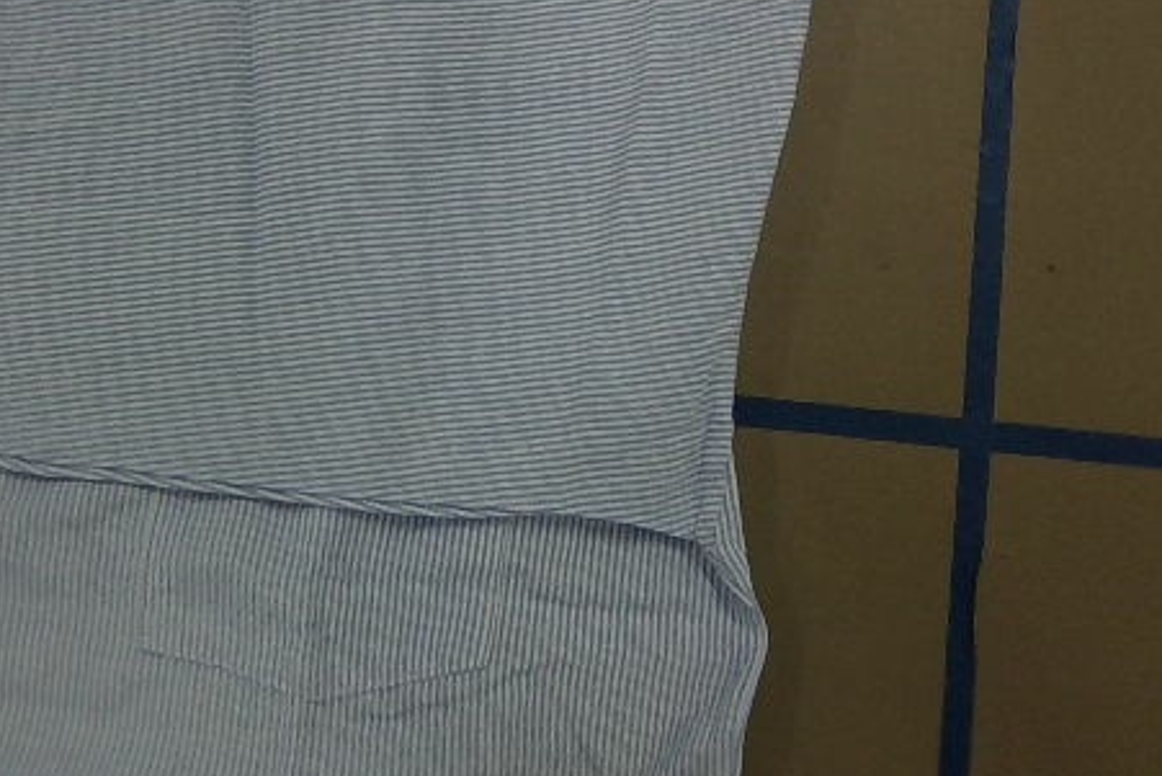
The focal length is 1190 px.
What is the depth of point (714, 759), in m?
0.366
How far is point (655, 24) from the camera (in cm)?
39.2
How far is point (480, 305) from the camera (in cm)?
38.3
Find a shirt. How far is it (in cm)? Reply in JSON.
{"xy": [199, 153], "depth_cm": 39.0}
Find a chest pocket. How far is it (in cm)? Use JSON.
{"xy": [315, 604], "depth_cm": 37.1}
